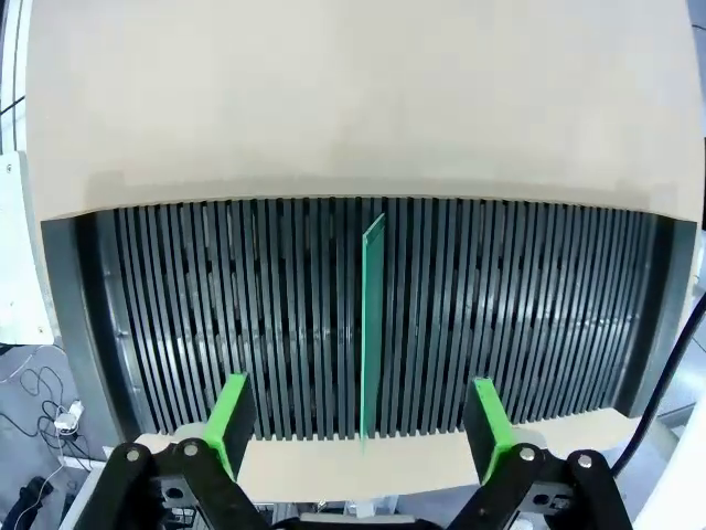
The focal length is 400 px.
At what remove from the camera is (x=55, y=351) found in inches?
47.89

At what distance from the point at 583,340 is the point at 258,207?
0.855ft

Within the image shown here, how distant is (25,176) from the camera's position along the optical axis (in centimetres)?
34.8

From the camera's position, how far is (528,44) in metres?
0.232

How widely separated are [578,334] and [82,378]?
1.235 ft

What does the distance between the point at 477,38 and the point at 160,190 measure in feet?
0.800

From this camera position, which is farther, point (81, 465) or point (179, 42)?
point (81, 465)

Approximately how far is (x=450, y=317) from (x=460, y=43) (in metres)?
0.191

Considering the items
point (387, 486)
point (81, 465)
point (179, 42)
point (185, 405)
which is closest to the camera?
point (179, 42)

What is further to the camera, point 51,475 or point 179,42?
point 51,475

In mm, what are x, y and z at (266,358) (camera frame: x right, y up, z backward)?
(-59, -56, -264)

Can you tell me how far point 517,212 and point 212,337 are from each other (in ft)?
0.721

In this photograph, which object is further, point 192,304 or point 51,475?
point 51,475

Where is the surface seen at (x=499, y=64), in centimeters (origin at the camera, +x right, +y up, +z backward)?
(10.2, 14.8, -23.6)

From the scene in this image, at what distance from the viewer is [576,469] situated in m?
0.082

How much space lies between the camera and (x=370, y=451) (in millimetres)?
315

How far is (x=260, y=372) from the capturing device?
0.262 meters

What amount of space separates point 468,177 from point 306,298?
0.451ft

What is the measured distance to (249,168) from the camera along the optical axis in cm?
24.8

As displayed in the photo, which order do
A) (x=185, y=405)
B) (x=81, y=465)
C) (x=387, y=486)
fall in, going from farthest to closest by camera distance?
(x=81, y=465) → (x=387, y=486) → (x=185, y=405)

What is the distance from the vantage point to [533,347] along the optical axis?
0.272m

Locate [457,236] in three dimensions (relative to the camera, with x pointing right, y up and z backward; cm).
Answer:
(6.8, 2.6, -25.0)

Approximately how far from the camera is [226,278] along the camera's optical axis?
242 millimetres
